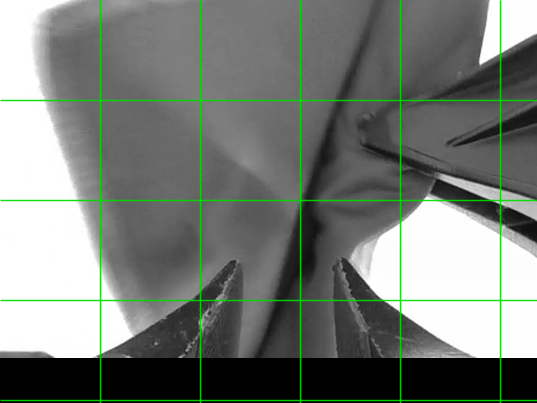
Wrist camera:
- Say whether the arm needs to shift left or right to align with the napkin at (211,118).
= left
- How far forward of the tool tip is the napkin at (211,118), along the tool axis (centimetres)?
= 3.8
